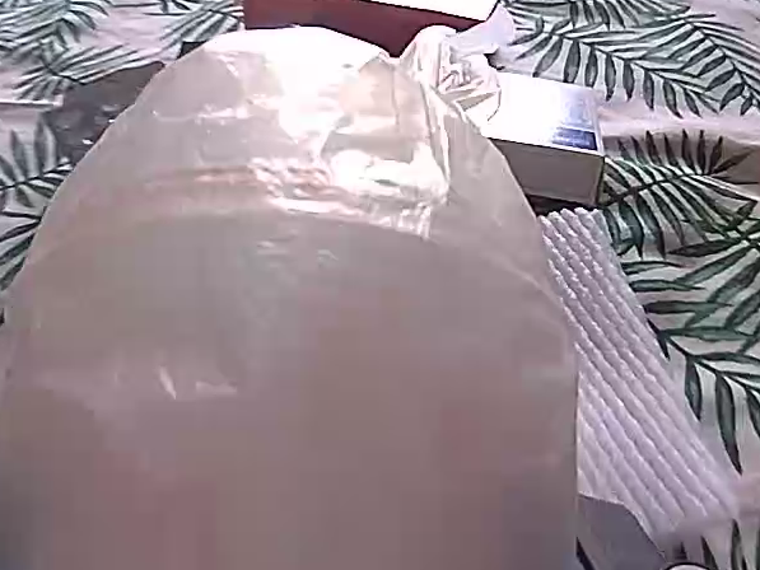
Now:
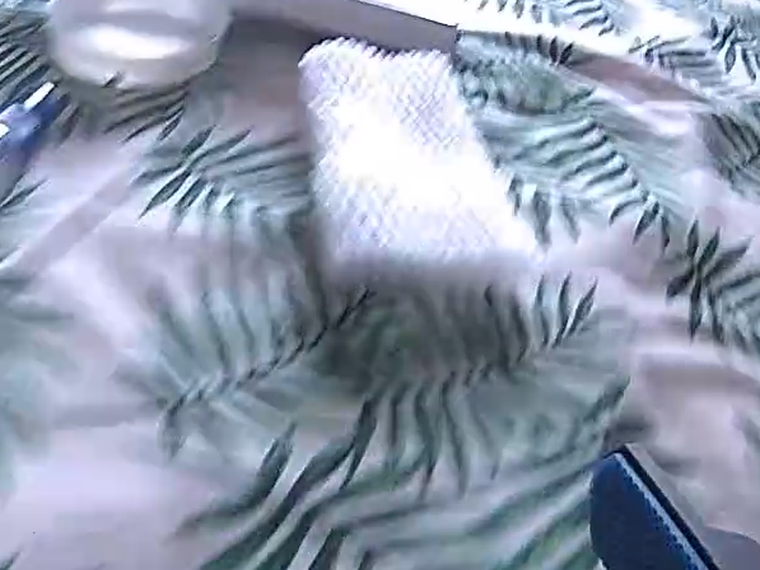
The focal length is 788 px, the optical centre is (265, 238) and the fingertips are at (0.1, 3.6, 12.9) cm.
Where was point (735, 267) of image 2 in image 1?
out of view
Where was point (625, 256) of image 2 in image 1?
out of view
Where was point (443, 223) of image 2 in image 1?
[630, 479]
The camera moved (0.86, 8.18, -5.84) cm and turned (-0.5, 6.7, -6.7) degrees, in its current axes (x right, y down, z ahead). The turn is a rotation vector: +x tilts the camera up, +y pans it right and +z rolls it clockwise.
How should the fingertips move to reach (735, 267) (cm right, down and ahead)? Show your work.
Same point in image 1: out of view, so can't triangulate
Depth ≈ 28.4 cm
Right of the camera ≈ 19.4 cm
Down from the camera ≈ 1.2 cm
Offset = (right, down, depth) - fingertips = (19.4, 1.2, 28.4) - (0.1, 3.6, 12.9) = (19.3, -2.4, 15.5) cm
Between the fingers? no
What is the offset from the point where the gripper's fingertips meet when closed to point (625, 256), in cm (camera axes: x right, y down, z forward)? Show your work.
Same point in image 1: out of view, so can't triangulate
Depth ≈ 27.8 cm
Right of the camera ≈ 13.7 cm
Down from the camera ≈ 0.7 cm
Offset = (right, down, depth) - fingertips = (13.7, 0.7, 27.8) - (0.1, 3.6, 12.9) = (13.6, -2.9, 14.9) cm
Between the fingers? no
